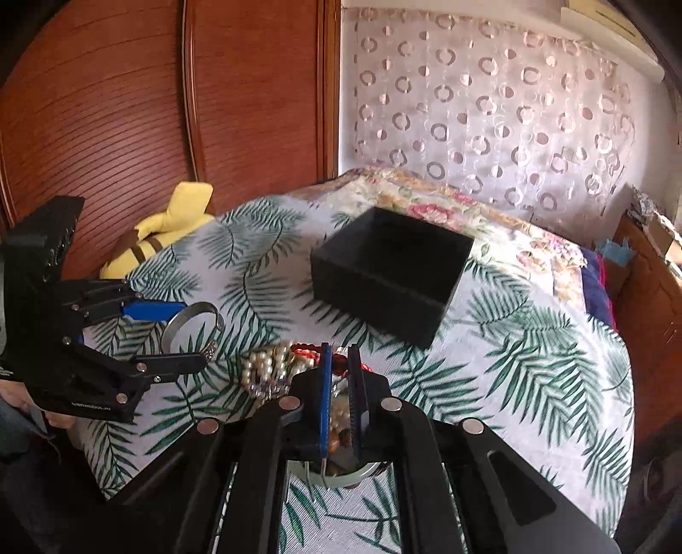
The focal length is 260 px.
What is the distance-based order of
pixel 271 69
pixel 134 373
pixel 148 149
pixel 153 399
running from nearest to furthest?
pixel 134 373 < pixel 153 399 < pixel 148 149 < pixel 271 69

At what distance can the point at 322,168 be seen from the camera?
4.351 feet

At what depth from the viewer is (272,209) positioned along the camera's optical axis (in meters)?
0.43

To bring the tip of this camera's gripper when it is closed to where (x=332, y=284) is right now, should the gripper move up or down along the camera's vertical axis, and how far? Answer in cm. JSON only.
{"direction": "up", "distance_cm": 3.9}

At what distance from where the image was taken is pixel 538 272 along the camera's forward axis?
0.76 meters

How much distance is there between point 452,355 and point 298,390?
0.558 ft

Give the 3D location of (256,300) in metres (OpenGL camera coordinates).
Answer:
(-0.087, -0.013, -0.267)

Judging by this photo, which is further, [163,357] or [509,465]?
[163,357]

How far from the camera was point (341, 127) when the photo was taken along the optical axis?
2.02 meters

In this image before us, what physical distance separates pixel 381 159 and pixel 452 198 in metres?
1.07

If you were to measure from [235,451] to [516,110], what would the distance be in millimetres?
2081

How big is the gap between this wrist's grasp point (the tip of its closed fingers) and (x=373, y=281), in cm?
8.9

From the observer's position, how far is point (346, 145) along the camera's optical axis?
82.81 inches

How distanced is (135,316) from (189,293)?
0.10 meters

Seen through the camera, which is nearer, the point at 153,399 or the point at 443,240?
the point at 153,399

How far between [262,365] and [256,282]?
11.8cm

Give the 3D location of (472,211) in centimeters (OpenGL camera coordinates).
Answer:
(63.9, 36.5, -111.3)

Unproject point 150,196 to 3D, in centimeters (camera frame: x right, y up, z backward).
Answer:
(-63.1, 30.5, -67.2)

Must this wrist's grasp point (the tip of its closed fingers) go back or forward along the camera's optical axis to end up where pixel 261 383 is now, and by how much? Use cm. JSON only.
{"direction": "forward", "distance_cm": 5.6}

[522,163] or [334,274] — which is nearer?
[334,274]

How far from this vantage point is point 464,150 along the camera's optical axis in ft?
5.20

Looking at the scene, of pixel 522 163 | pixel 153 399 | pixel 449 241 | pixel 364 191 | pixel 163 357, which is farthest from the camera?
pixel 522 163

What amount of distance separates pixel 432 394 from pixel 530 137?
6.433 ft

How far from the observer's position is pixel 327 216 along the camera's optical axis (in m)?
0.41

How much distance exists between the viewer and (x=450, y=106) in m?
1.44

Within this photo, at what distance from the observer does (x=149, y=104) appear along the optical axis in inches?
19.66

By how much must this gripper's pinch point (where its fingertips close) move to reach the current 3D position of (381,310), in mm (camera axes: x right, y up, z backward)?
(34, 18, -90)
